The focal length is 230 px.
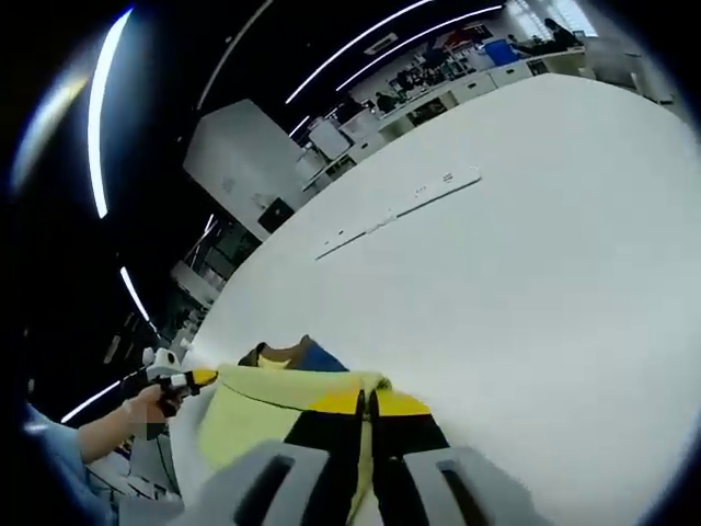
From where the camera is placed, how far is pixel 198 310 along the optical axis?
470.3 centimetres

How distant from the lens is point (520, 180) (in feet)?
0.542

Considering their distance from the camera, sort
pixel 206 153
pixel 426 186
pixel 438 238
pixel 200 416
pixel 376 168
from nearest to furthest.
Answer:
pixel 438 238, pixel 426 186, pixel 200 416, pixel 376 168, pixel 206 153

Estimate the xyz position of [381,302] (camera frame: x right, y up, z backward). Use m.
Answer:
(0.017, -0.020, -0.201)

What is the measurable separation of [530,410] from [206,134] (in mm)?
3462

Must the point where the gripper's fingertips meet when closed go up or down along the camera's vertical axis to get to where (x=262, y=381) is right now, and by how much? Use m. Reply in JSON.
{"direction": "down", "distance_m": 0.045}

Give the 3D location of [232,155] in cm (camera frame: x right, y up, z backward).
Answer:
(-161.5, 156.7, -224.9)

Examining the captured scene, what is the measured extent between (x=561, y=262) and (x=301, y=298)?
312 mm

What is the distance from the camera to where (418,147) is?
0.455 m

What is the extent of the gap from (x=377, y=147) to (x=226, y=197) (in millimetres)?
2274

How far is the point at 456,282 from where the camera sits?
0.157 m

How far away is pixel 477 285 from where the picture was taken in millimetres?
142

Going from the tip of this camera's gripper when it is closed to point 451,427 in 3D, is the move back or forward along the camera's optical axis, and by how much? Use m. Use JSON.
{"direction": "back", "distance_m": 0.034}

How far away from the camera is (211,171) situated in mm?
2473

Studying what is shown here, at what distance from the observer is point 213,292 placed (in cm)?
504.2

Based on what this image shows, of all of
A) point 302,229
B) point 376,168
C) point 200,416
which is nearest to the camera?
point 200,416

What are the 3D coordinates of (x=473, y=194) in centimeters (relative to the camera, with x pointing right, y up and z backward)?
(11.4, 8.8, -20.6)

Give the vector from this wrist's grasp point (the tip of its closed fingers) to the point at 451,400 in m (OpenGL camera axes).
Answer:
(0.036, -0.008, 0.024)

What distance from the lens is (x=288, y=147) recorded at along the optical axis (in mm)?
2785

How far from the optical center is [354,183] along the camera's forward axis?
1.992 ft

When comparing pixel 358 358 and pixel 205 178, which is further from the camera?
pixel 205 178

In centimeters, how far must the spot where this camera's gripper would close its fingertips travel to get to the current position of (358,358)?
5.1

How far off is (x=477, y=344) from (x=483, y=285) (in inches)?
1.67

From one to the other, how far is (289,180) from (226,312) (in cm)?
236.6

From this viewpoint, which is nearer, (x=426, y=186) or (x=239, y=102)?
(x=426, y=186)

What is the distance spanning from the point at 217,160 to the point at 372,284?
3274mm

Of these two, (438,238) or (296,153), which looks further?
(296,153)
